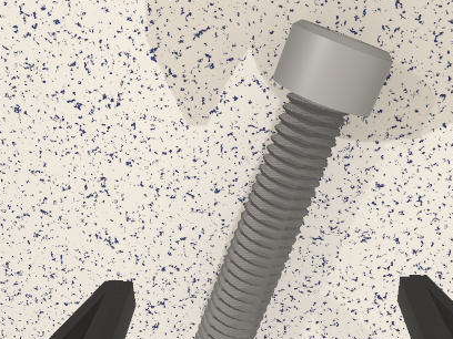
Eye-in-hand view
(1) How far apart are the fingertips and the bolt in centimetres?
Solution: 3.8
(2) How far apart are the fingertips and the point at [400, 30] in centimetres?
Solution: 9.0
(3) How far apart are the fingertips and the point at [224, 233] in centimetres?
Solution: 6.4
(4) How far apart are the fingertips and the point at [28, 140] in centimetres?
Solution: 11.0
